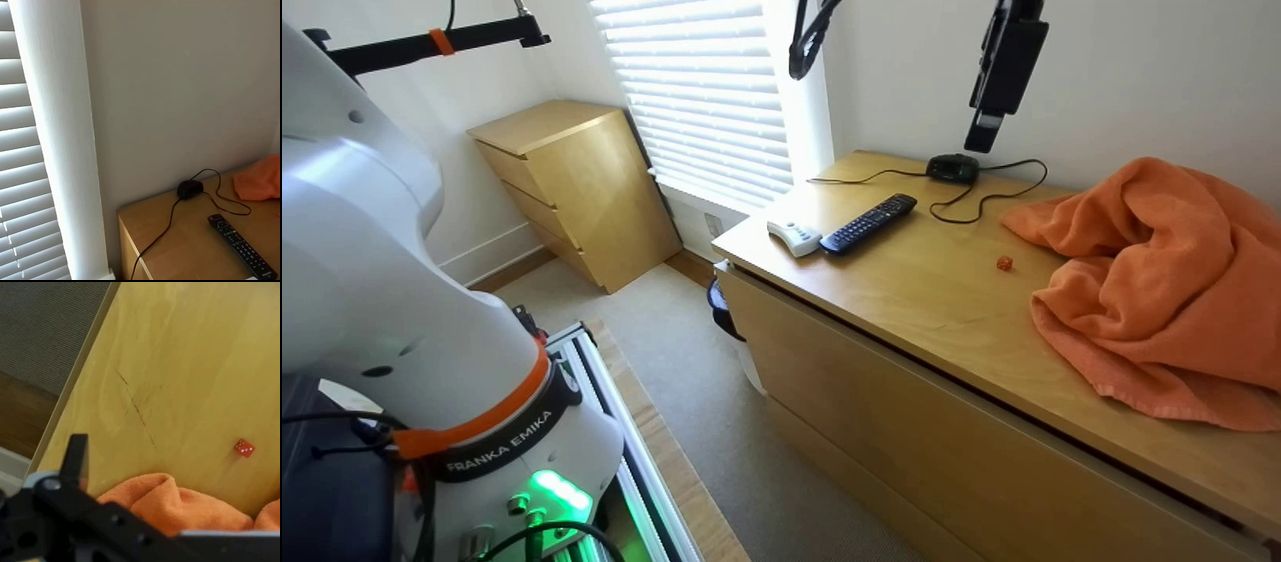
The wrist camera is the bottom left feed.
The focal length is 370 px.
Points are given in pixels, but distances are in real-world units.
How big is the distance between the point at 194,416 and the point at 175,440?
35 mm

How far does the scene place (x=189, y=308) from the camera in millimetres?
417

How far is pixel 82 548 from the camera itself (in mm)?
95

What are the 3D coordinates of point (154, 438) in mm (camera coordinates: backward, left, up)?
(-438, -17, -20)

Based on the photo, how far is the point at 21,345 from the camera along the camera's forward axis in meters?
1.128

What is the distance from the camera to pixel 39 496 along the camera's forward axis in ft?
0.357

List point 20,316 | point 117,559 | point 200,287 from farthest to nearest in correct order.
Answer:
point 20,316, point 200,287, point 117,559

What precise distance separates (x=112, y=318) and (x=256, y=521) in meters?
0.289

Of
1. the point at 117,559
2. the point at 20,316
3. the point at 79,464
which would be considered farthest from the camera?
the point at 20,316

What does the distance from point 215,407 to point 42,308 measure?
0.842 meters

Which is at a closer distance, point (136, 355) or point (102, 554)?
point (102, 554)

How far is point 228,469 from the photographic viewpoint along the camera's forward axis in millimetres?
456

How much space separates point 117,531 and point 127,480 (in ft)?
1.144

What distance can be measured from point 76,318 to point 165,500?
85.2 centimetres

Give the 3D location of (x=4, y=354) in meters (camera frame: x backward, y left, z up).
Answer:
(-1.127, 0.419, 0.209)

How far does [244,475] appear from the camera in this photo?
460 mm

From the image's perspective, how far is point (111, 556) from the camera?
85mm

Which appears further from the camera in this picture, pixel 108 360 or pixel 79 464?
pixel 108 360

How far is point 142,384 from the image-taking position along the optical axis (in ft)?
1.396

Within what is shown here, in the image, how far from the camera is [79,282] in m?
1.115

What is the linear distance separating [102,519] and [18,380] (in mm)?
1128

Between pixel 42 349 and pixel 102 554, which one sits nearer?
pixel 102 554

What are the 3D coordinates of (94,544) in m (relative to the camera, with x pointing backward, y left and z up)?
(-0.090, 0.011, -0.029)
